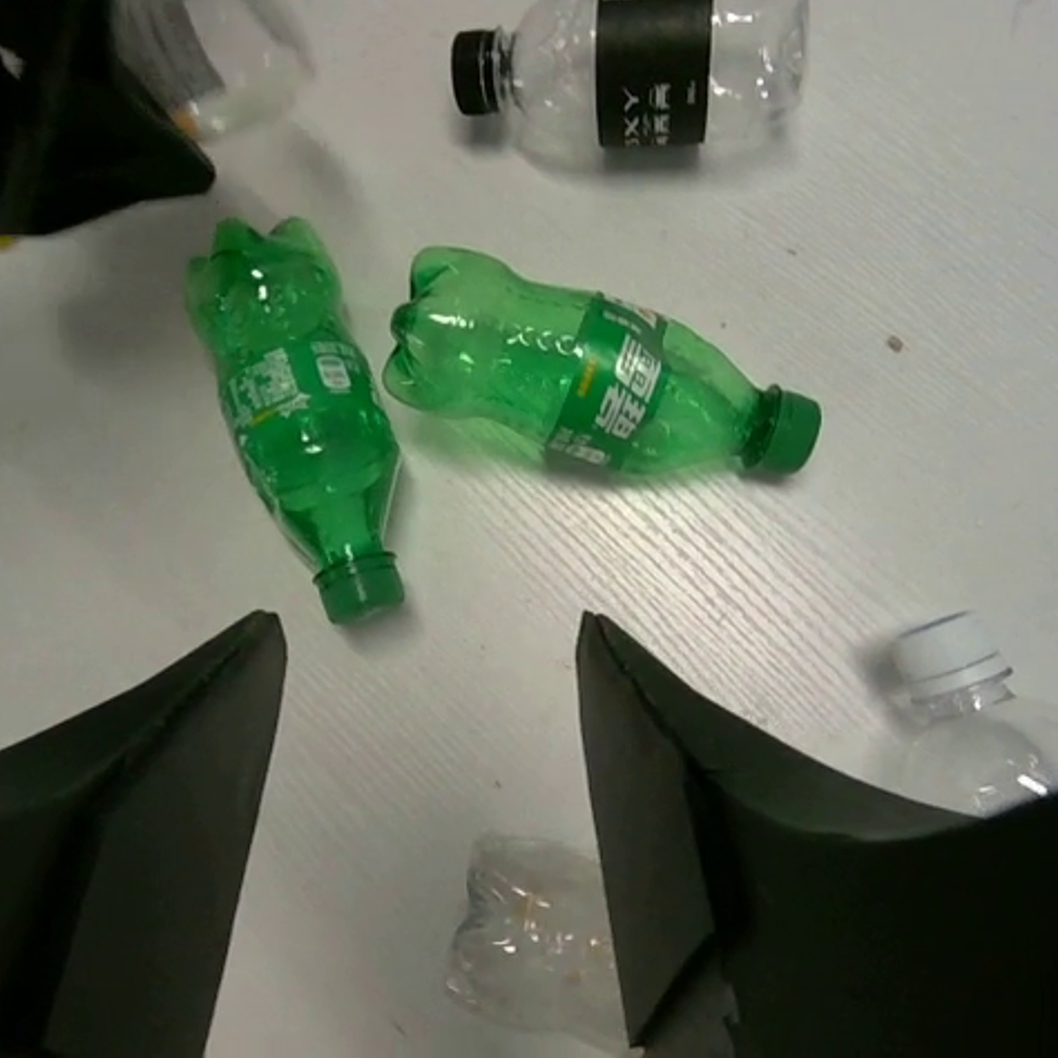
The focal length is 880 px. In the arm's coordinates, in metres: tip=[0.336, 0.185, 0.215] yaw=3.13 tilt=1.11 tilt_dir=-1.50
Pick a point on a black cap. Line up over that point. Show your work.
Black cap: at (474, 47)
Where the gripper would land: (526, 687)
Error right in the picture ≈ -0.016 m
Error up in the picture ≈ 0.250 m
Picture right, in the arm's axes = (cos(yaw), sin(yaw)) = (cos(3.13), sin(3.13)) = (-1.000, 0.012)
Picture up, in the arm's axes = (-sin(yaw), cos(yaw)) = (-0.012, -1.000)
Move = error right × picture right + error up × picture up = -0.016 × (-1.000, 0.012) + 0.250 × (-0.012, -1.000) = (0.013, -0.250) m
New position = tip + move = (0.336, 0.185) + (0.013, -0.250) = (0.349, -0.065) m
Length of the move = √(0.013² + (-0.250)²) = 0.250 m
Already lined up (within 0.02 m)? 0.250 ≥ 0.02, so no
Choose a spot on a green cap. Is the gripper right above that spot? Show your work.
Green cap: at (360, 588)
Where the gripper would land: (526, 687)
Error right in the picture ≈ -0.056 m
Error up in the picture ≈ 0.032 m
Picture right, in the arm's axes = (cos(yaw), sin(yaw)) = (cos(3.13), sin(3.13)) = (-1.000, 0.012)
Picture up, in the arm's axes = (-sin(yaw), cos(yaw)) = (-0.012, -1.000)
Move = error right × picture right + error up × picture up = -0.056 × (-1.000, 0.012) + 0.032 × (-0.012, -1.000) = (0.056, -0.033) m
New position = tip + move = (0.336, 0.185) + (0.056, -0.033) = (0.392, 0.152) m
Length of the move = √(0.056² + (-0.033)²) = 0.065 m
Lined up (within 0.02 m)? 0.065 ≥ 0.02, so no
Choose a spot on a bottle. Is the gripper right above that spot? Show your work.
Bottle: at (300, 405)
Where the gripper would land: (526, 687)
Error right in the picture ≈ -0.075 m
Error up in the picture ≈ 0.095 m
Picture right, in the arm's axes = (cos(yaw), sin(yaw)) = (cos(3.13), sin(3.13)) = (-1.000, 0.012)
Picture up, in the arm's axes = (-sin(yaw), cos(yaw)) = (-0.012, -1.000)
Move = error right × picture right + error up × picture up = -0.075 × (-1.000, 0.012) + 0.095 × (-0.012, -1.000) = (0.074, -0.096) m
New position = tip + move = (0.336, 0.185) + (0.074, -0.096) = (0.410, 0.089) m
Length of the move = √(0.074² + (-0.096)²) = 0.121 m
Lined up (within 0.02 m)? 0.121 ≥ 0.02, so no
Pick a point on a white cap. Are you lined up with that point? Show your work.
White cap: at (949, 655)
Where the gripper would land: (526, 687)
Error right in the picture ≈ 0.140 m
Error up in the picture ≈ 0.008 m
Picture right, in the arm's axes = (cos(yaw), sin(yaw)) = (cos(3.13), sin(3.13)) = (-1.000, 0.012)
Picture up, in the arm's axes = (-sin(yaw), cos(yaw)) = (-0.012, -1.000)
Move = error right × picture right + error up × picture up = 0.140 × (-1.000, 0.012) + 0.008 × (-0.012, -1.000) = (-0.140, -0.006) m
New position = tip + move = (0.336, 0.185) + (-0.140, -0.006) = (0.196, 0.179) m
Length of the move = √((-0.140)² + (-0.006)²) = 0.140 m
Lined up (within 0.02 m)? 0.140 ≥ 0.02, so no
